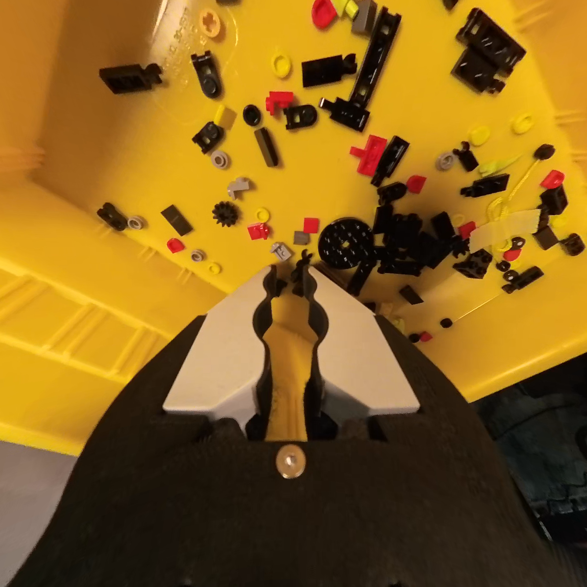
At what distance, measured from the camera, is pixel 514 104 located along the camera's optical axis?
4.33 inches

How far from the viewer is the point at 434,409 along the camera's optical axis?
0.210ft

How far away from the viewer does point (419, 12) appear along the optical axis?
93 mm

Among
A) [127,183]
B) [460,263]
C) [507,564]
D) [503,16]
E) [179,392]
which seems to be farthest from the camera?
[460,263]

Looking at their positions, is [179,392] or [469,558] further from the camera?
[179,392]

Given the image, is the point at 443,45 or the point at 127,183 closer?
the point at 443,45

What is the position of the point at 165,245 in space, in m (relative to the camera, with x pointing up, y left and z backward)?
(0.029, 0.077, -0.148)

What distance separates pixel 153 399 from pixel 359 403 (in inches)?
2.14

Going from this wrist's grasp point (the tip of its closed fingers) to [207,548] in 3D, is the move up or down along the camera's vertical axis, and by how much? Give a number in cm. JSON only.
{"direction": "down", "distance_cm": 5.6}

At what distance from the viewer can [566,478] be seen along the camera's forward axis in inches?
61.34

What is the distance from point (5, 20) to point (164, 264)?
10.0cm

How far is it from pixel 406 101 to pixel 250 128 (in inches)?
2.78

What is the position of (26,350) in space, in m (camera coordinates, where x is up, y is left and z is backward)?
(-0.020, 0.094, -0.087)

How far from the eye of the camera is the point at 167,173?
0.124 metres

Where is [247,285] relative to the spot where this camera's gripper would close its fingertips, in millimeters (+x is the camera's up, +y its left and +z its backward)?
(-11, 22, 38)

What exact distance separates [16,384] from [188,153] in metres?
0.112

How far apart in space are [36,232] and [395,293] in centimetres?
20.0

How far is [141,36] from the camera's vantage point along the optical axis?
9.5 cm

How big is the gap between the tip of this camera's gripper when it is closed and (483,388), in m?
0.145

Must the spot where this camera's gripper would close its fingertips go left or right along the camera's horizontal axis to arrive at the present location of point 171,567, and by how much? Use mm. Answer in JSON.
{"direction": "left", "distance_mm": 19}

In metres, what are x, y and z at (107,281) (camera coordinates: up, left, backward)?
(0.006, 0.090, -0.120)

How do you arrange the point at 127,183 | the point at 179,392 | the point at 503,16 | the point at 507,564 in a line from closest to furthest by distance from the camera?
the point at 507,564, the point at 179,392, the point at 503,16, the point at 127,183

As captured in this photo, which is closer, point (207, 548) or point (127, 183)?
point (207, 548)

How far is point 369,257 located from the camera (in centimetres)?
15.2

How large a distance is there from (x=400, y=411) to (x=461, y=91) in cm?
13.4

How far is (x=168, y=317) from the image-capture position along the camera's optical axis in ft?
0.427

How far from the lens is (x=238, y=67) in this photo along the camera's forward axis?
0.101m
